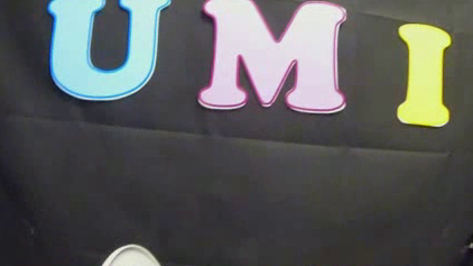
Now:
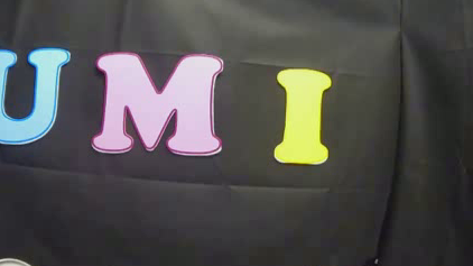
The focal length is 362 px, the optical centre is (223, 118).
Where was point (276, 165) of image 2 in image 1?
[398, 126]
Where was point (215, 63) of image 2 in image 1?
[337, 11]
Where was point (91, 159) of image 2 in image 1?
[195, 117]
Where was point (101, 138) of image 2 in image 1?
[210, 91]
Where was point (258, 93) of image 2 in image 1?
[379, 47]
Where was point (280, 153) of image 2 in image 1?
[403, 113]
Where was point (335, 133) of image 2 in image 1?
[455, 94]
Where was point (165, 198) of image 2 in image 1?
[281, 161]
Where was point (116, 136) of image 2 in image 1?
[227, 89]
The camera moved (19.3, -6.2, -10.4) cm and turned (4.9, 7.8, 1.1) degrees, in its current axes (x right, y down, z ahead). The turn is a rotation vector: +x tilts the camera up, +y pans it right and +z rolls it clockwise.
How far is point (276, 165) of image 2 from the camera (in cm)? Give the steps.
In image 1: (398, 126)
Lens distortion: too large to triangulate
Depth ≈ 104.3 cm
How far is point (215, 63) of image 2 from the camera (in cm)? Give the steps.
In image 1: (337, 11)
Lens distortion: too large to triangulate
Depth ≈ 104.4 cm
